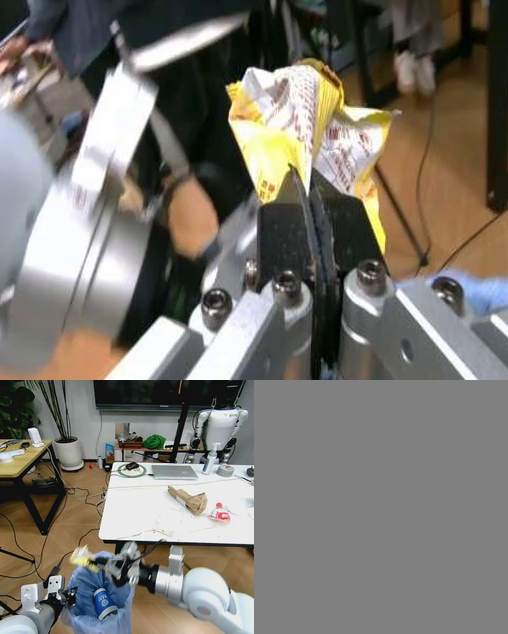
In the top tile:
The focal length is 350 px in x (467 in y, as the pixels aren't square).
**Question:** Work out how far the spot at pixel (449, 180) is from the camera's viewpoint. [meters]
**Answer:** 1.468 meters or so.

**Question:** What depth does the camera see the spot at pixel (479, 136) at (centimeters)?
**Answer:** Somewhere near 157.5 centimeters.

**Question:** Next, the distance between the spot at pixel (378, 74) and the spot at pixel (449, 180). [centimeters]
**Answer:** Somewhere around 84.6 centimeters.

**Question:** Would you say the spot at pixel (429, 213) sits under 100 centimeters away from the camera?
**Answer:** nope

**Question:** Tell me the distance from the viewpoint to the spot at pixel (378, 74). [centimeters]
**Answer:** I'd say 213.5 centimeters.

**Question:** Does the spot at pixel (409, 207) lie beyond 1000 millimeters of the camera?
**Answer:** yep

